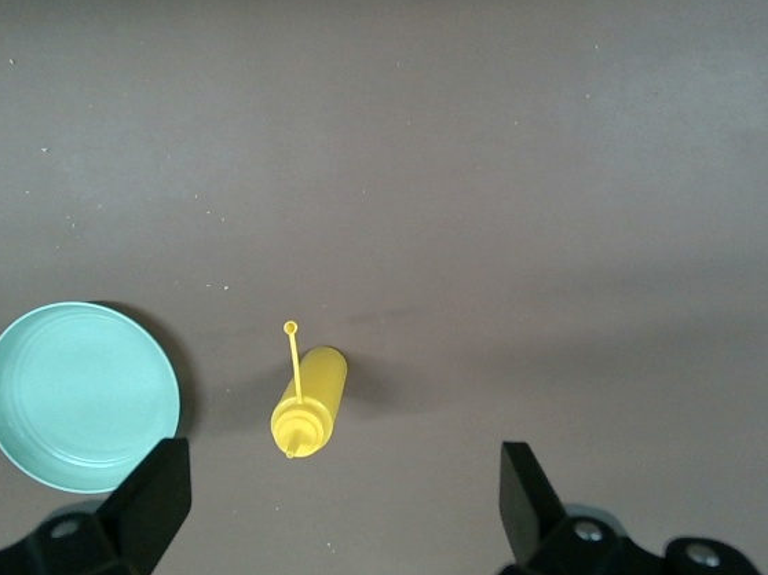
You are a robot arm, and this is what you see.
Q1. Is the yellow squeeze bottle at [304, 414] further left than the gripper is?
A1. yes

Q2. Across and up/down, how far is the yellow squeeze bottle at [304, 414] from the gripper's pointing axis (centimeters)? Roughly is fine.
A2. left 5 centimeters, then down 8 centimeters

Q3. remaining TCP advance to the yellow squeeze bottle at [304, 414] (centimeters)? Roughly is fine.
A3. 22 centimeters

